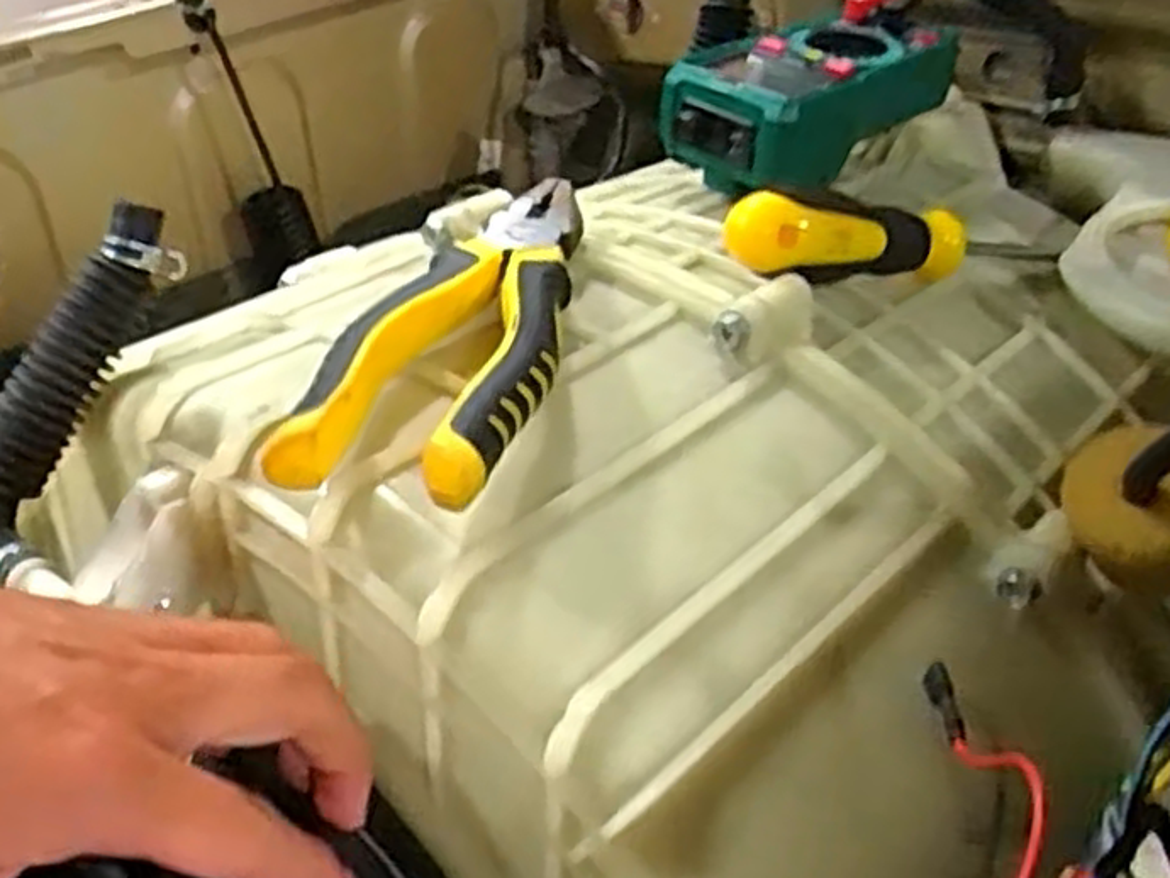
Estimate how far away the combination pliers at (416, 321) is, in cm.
34.1
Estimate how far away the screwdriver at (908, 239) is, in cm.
42.4
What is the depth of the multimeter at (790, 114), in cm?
48.5
